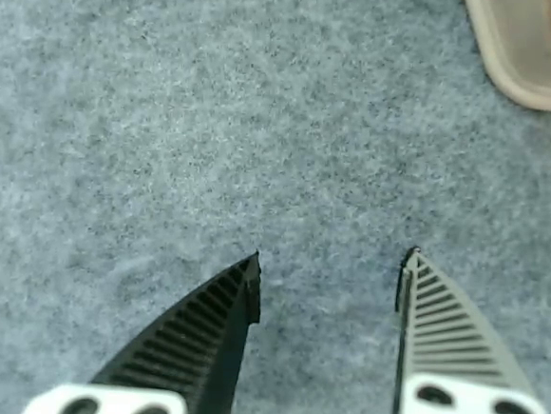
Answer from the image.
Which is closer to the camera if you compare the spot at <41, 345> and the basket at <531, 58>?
That would be the basket at <531, 58>.
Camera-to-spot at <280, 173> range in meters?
Maybe 0.131 m.
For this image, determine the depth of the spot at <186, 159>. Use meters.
0.137 m, roughly.
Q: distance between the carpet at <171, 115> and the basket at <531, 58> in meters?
That's roughly 0.106 m.
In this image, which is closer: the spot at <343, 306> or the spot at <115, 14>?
the spot at <343, 306>
